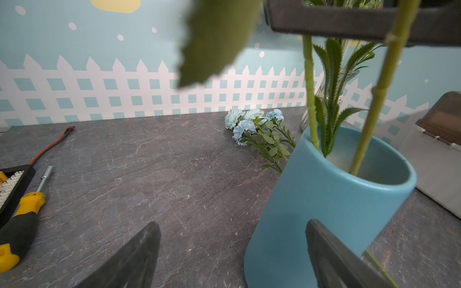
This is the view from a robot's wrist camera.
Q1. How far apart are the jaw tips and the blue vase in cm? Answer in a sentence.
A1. Measured at the fingertips, my distance to the blue vase is 7.2 centimetres.

